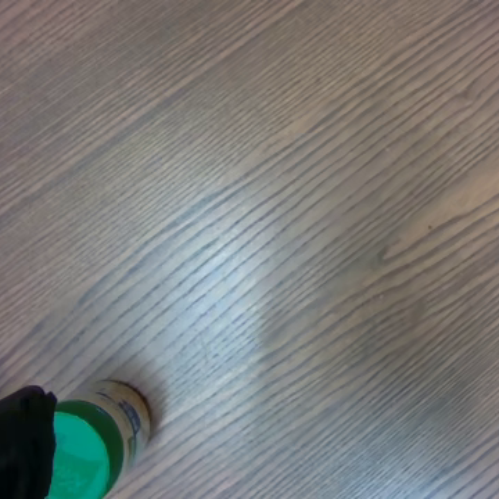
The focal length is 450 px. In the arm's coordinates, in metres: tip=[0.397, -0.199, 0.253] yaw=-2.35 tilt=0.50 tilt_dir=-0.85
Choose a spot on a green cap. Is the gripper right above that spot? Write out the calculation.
Green cap: pixel (88, 433)
Where the gripper would land: (279, 315)
Offset right in the image ≈ -0.114 m
Offset up in the image ≈ -0.063 m
Image right, in the arm's axes = (cos(yaw), sin(yaw)) = (cos(-2.35), sin(-2.35)) = (-0.703, -0.711)
Image up, in the arm's axes = (-sin(yaw), cos(yaw)) = (0.711, -0.703)
Move = offset right * image right + offset up * image up = -0.114 * (-0.703, -0.711) + (-0.063) * (0.711, -0.703) = (0.035, 0.125) m
New position = tip + move = (0.397, -0.199) + (0.035, 0.125) = (0.432, -0.074) m
Length of the move = sqrt(0.035^2 + 0.125^2) = 0.130 m
Lined up (within 0.02 m)? 0.130 >= 0.02, so no
